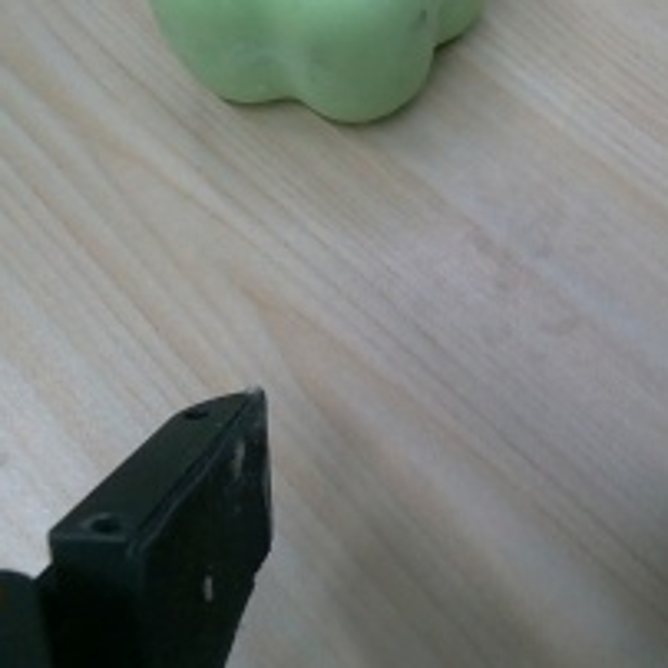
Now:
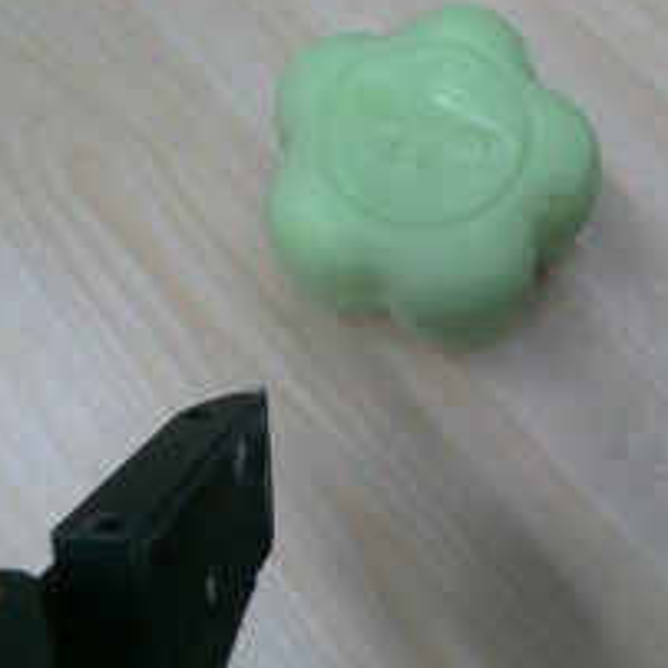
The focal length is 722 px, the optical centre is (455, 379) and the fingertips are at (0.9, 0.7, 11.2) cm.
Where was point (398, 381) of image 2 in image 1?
[309, 170]
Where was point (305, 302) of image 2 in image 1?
[203, 102]
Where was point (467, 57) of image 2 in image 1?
out of view
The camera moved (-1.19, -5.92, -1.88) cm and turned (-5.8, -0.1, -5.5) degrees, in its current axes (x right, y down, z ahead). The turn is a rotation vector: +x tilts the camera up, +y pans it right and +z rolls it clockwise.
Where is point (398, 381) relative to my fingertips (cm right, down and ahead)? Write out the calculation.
In image 1: (309, 170)
Lens distortion: small
Without the rotation = (309, 170) rotated by (5.8, 0.1, 5.5) degrees = (330, 75)
Disparity in y = 75 − 381 = -306 px
Pixels from centre = 75 − 379 = -304 px
Depth = (focal length × move down − pixels from centre × move ahead) ÷ disparity = (722 × (-5.92) − (-304) × (-1.88)) ÷ (-306) = (-4274.24 − 571.52) ÷ (-306) = -4845.76 ÷ (-306) = 15.8 cm
Right of the camera = (x − centre x) × depth ÷ focal length = (398 − 455) × 15.8 ÷ 722 = -1.2 cm
Down from the camera = (y − centre y) × depth ÷ focal length = (381 − 379) × 15.8 ÷ 722 = 0.0 cm
Offset = (right, down, depth) − fingertips = (-1.2, 0.0, 15.8) − (0.9, 0.7, 11.2) = (-2.1, -0.7, 4.6) cm
Is that point where the fingertips would close? no
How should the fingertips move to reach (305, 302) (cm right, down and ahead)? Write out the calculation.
In image 1: (203, 102)
Lens distortion: small
Without the rotation = (203, 102) rotated by (5.8, 0.1, 5.5) degrees = (225, -10)
Disparity in y = -10 − 302 = -312 px
Pixels from centre = -10 − 379 = -389 px
Depth = (focal length × move down − pixels from centre × move ahead) ÷ disparity = (722 × (-5.92) − (-389) × (-1.88)) ÷ (-312) = (-4274.24 − 731.32) ÷ (-312) = -5005.56 ÷ (-312) = 16.0 cm
Right of the camera = (x − centre x) × depth ÷ focal length = (305 − 455) × 16.0 ÷ 722 = -3.3 cm
Down from the camera = (y − centre y) × depth ÷ focal length = (302 − 379) × 16.0 ÷ 722 = -1.7 cm
Offset = (right, down, depth) − fingertips = (-3.3, -1.7, 16.0) − (0.9, 0.7, 11.2) = (-4.2, -2.4, 4.8) cm
Is that point where the fingertips would close? no
